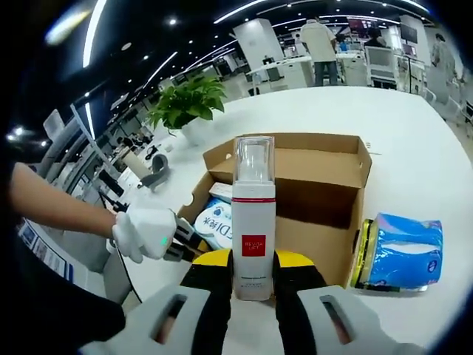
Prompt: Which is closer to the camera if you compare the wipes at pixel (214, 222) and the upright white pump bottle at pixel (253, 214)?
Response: the upright white pump bottle

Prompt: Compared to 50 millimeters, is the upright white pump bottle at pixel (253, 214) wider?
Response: no

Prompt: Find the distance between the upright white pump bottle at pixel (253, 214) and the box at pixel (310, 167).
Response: ~19.4 centimeters

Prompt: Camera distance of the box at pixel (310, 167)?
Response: ~25.1 centimeters

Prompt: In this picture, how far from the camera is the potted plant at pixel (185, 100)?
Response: ~54.2 centimeters

